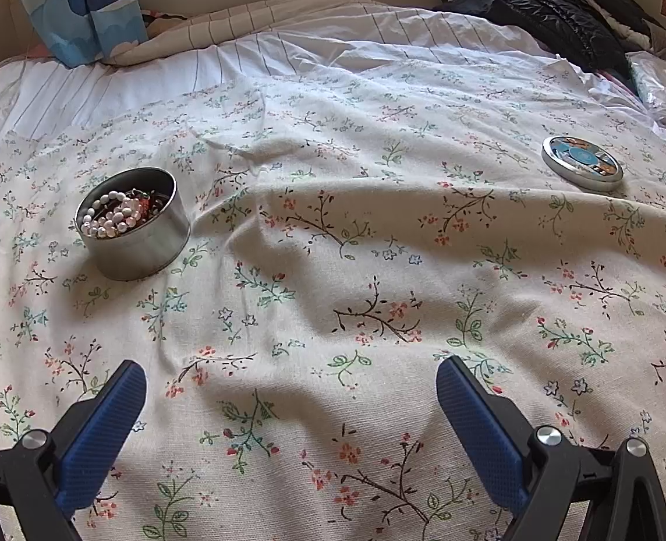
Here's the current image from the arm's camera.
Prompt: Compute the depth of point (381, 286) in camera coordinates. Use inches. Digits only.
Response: 9

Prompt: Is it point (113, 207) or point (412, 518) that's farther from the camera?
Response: point (113, 207)

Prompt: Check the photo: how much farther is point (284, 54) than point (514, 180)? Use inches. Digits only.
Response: 13

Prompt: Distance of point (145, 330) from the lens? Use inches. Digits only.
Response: 9

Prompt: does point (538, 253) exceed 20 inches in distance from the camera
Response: No.

